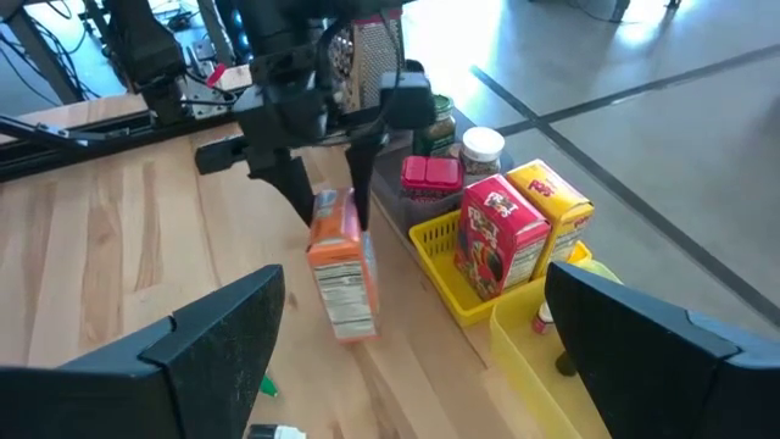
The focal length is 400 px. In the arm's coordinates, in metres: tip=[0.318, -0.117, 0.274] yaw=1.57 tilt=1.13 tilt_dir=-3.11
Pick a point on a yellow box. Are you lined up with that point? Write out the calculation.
Yellow box: pixel (555, 200)
Where the gripper would land, going straight down: below the image
Error right in the image ≈ 0.125 m
Error up in the image ≈ 0.188 m
Image right, in the arm's axes = (cos(yaw), sin(yaw)) = (cos(1.57), sin(1.57)) = (0.001, 1.000)
Image up, in the arm's axes = (-sin(yaw), cos(yaw)) = (-1.000, 0.001)
Move = error right × image right + error up × image up = 0.125 × (0.001, 1.000) + 0.188 × (-1.000, 0.001) = (-0.188, 0.125) m
New position = tip + move = (0.318, -0.117) + (-0.188, 0.125) = (0.130, 0.008) m
Distance to move = √((-0.188)² + 0.125²) = 0.226 m
Lined up (within 0.02 m)? 0.226 ≥ 0.02, so no
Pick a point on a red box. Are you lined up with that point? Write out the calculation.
Red box: pixel (496, 232)
Where the gripper would land, going straight down: below the image
Error right in the image ≈ 0.073 m
Error up in the image ≈ 0.170 m
Image right, in the arm's axes = (cos(yaw), sin(yaw)) = (cos(1.57), sin(1.57)) = (0.001, 1.000)
Image up, in the arm's axes = (-sin(yaw), cos(yaw)) = (-1.000, 0.001)
Move = error right × image right + error up × image up = 0.073 × (0.001, 1.000) + 0.170 × (-1.000, 0.001) = (-0.170, 0.073) m
New position = tip + move = (0.318, -0.117) + (-0.170, 0.073) = (0.148, -0.044) m
Distance to move = √((-0.170)² + 0.073²) = 0.185 m
Lined up (within 0.02 m)? 0.185 ≥ 0.02, so no
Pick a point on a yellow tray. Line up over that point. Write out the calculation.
Yellow tray: pixel (441, 249)
Where the gripper would land, going straight down: below the image
Error right in the image ≈ 0.033 m
Error up in the image ≈ 0.226 m
Image right, in the arm's axes = (cos(yaw), sin(yaw)) = (cos(1.57), sin(1.57)) = (0.001, 1.000)
Image up, in the arm's axes = (-sin(yaw), cos(yaw)) = (-1.000, 0.001)
Move = error right × image right + error up × image up = 0.033 × (0.001, 1.000) + 0.226 × (-1.000, 0.001) = (-0.226, 0.033) m
New position = tip + move = (0.318, -0.117) + (-0.226, 0.033) = (0.092, -0.084) m
Distance to move = √((-0.226)² + 0.033²) = 0.228 m
Lined up before the move (within 0.02 m)? 0.228 ≥ 0.02, so no
